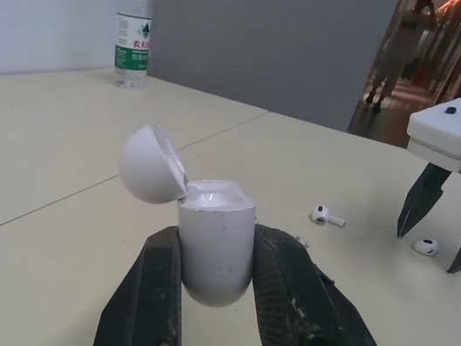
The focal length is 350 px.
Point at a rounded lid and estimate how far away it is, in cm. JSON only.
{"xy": [149, 165], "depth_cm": 8.2}
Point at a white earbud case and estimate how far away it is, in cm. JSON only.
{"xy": [213, 243], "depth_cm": 8.1}
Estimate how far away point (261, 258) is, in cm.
8.2
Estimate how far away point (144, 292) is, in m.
0.067
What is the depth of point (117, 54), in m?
0.638
